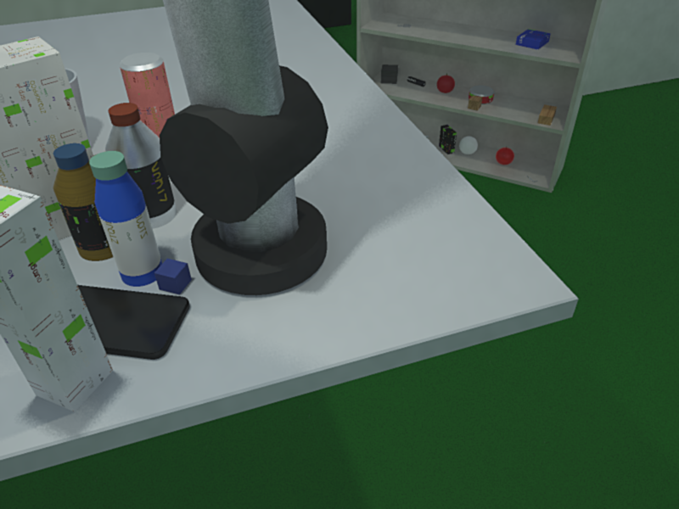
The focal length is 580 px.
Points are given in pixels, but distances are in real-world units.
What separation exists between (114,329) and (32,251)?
15.8cm

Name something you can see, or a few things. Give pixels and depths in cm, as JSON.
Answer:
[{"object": "bottle", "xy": [143, 161], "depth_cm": 61.9}, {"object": "can", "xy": [148, 88], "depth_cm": 71.7}]

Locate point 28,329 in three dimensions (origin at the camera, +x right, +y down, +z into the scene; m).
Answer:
(-0.224, 0.054, 0.418)

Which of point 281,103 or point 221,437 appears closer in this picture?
point 281,103

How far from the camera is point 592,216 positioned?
187.3cm

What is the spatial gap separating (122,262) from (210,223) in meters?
0.098

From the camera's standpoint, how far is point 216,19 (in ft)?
1.449

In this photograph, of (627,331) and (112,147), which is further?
(627,331)

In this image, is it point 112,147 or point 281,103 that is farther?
point 112,147

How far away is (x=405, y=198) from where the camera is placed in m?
0.712

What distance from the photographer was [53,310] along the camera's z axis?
43.1 centimetres

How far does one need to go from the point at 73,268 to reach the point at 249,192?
0.826 feet

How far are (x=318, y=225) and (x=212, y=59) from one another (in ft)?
0.698

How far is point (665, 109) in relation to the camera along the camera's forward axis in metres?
2.439

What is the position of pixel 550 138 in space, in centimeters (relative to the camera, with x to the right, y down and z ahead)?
(75.2, -41.3, 206.7)

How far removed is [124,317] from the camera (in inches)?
21.74

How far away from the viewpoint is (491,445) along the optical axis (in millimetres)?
1249

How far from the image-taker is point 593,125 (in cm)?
234.7
